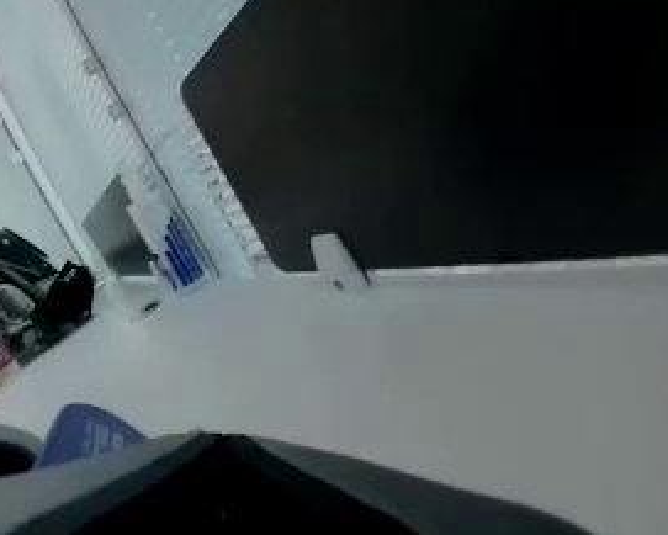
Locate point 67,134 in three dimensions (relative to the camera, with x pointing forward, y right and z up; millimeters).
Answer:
(726, -642, 334)

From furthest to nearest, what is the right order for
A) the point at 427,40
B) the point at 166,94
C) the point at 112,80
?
the point at 112,80 → the point at 166,94 → the point at 427,40

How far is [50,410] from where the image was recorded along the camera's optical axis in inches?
13.91

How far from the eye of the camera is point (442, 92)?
0.195 m

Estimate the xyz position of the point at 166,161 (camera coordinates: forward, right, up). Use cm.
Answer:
(49.5, -24.2, 15.8)

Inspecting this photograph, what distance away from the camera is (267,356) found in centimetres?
29.8

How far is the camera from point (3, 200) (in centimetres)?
165.4

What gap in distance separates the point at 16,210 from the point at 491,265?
250.0 cm

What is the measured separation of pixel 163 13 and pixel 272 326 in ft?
1.141

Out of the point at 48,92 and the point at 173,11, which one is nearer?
the point at 173,11

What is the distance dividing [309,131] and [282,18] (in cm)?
8.2

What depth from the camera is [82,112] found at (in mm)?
589

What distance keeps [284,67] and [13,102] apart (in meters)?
1.484

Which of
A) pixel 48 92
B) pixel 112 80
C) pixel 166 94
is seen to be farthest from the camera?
pixel 48 92

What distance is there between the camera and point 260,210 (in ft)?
1.190

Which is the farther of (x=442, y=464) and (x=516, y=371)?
(x=516, y=371)

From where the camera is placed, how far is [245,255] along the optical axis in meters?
0.500

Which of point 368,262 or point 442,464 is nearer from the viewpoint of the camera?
point 442,464

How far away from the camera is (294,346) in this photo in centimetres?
29.4

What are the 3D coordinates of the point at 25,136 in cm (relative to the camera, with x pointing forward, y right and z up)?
(112.0, -122.9, 54.1)

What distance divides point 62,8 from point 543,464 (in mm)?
753

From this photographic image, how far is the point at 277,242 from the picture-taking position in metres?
0.379

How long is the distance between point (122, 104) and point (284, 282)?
1.234 ft
